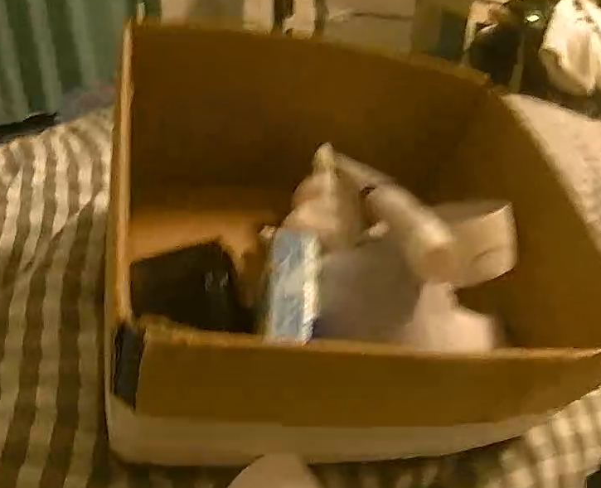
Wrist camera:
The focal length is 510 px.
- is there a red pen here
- No.
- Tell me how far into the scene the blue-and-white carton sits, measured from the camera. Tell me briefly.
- Approximately 20.7 cm.
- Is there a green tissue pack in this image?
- No.
